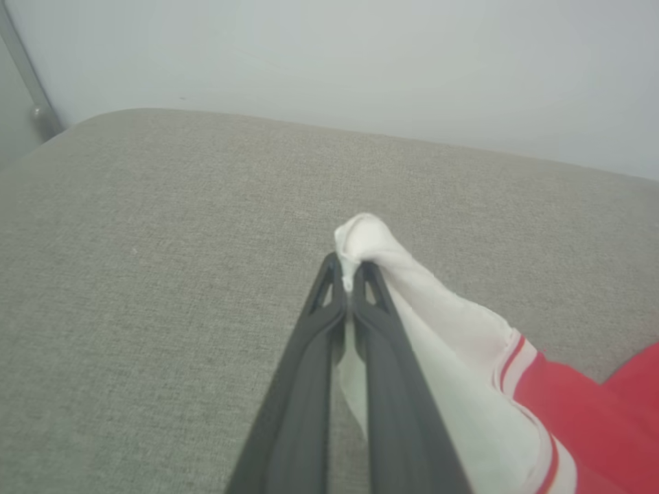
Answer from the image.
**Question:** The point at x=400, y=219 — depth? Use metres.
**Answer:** 0.296 metres

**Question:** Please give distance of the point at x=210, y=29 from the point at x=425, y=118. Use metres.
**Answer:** 0.384 metres

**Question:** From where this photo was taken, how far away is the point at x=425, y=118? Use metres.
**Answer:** 0.582 metres

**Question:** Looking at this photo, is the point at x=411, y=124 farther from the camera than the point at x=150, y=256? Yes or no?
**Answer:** Yes

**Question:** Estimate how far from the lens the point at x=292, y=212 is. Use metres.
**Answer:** 0.298 metres

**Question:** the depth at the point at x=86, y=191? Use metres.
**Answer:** 0.313 metres

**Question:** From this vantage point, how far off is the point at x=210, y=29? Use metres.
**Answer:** 0.548 metres

